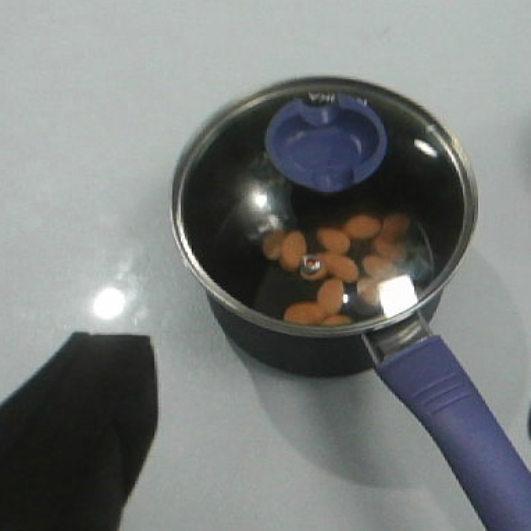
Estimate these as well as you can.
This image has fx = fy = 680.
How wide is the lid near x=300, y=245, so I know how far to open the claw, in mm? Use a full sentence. The physical width of the lid near x=300, y=245 comes out to 169 mm.
